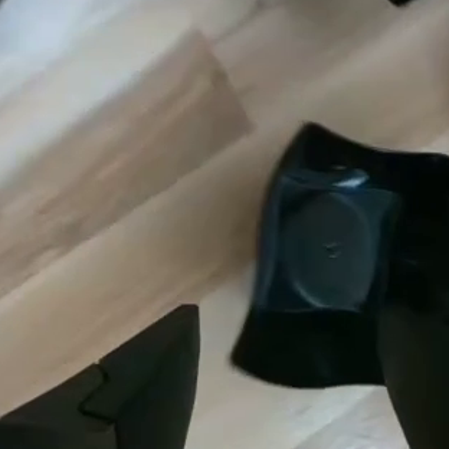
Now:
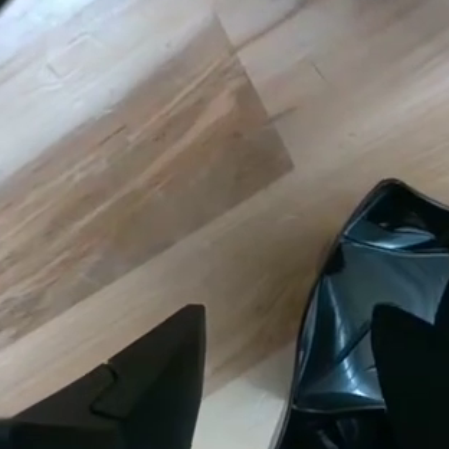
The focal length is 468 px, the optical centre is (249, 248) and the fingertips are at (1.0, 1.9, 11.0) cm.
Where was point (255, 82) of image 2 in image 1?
[225, 68]
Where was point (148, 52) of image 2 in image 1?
[152, 51]
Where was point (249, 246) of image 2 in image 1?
[229, 182]
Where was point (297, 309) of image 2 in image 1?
[258, 232]
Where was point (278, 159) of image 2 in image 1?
[245, 120]
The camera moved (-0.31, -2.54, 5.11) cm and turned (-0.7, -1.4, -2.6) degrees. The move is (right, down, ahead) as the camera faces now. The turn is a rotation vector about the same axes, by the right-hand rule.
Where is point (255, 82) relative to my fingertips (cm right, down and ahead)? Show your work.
Match in image 1: (225, 68)
Lens distortion: small
With the camera's turn undone = (225, 68) rotated by (0.7, 1.4, 2.6) degrees = (245, 61)
Shift in y = 61 - 82 = -21 px
Pixels from centre = 61 - 248 = -187 px
Depth = (focal length * move down - pixels from centre * move ahead) / shift = (468 * (-2.54) - (-187) * 5.11) / (-21) = (-1188.72 - (-955.57)) / (-21) = -233.15 / (-21) = 11.1 cm
Right of the camera = (x - centre x) * depth / focal length = (255 - 249) * 11.1 / 468 = 0.1 cm
Down from the camera = (y - centre y) * depth / focal length = (82 - 248) * 11.1 / 468 = -3.9 cm
From the fingertips = (right, down, depth) - fingertips = (0.1, -3.9, 11.1) - (1.0, 1.9, 11.0) = (-0.9, -5.8, 0.1) cm
Would the fingertips close on that exact spot? no
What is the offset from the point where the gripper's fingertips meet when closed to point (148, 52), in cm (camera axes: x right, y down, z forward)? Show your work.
Match in image 1: (152, 51)
Lens distortion: small
With the camera's turn undone = (152, 51) rotated by (0.7, 1.4, 2.6) degrees = (173, 41)
Shift in x = 173 - 148 = 25 px
Pixels from centre = 173 - 249 = -76 px
Depth = (focal length * move right - pixels from centre * move ahead) / shift = (468 * (-0.31) - (-76) * 5.11) / 25 = (-145.08 - (-388.36)) / 25 = 243.28 / 25 = 9.7 cm
Right of the camera = (x - centre x) * depth / focal length = (148 - 249) * 9.7 / 468 = -2.1 cm
Down from the camera = (y - centre y) * depth / focal length = (52 - 248) * 9.7 / 468 = -4.1 cm
From the fingertips = (right, down, depth) - fingertips = (-2.1, -4.1, 9.7) - (1.0, 1.9, 11.0) = (-3.1, -6.0, -1.3) cm
Would the fingertips close on that exact spot? no
